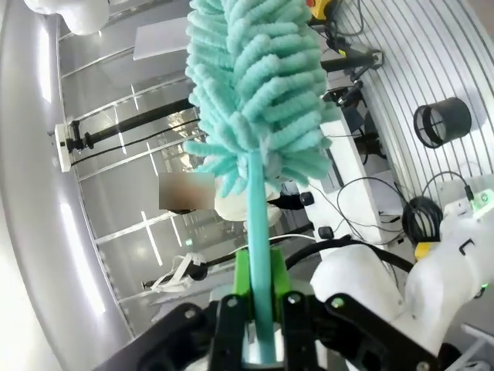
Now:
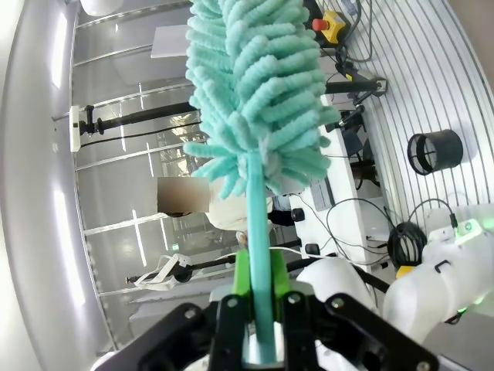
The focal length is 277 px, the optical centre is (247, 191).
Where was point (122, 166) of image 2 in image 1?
[125, 169]
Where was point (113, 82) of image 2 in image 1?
[104, 87]
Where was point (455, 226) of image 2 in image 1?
[471, 198]
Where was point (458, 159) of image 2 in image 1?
[467, 128]
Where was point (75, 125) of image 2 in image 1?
[62, 144]
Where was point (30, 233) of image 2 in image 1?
[42, 250]
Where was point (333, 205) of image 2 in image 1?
[342, 186]
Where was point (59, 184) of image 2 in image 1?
[64, 196]
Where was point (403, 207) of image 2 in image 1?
[414, 181]
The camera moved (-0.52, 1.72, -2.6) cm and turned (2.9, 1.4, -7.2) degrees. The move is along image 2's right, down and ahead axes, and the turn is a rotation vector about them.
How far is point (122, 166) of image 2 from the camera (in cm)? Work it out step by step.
Same point in image 1: (125, 169)
Lens distortion: too large to triangulate
Depth by eye: about 249.7 cm
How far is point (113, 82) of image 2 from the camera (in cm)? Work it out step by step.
Same point in image 1: (104, 87)
Lens distortion: too large to triangulate
Depth by eye: about 254.9 cm
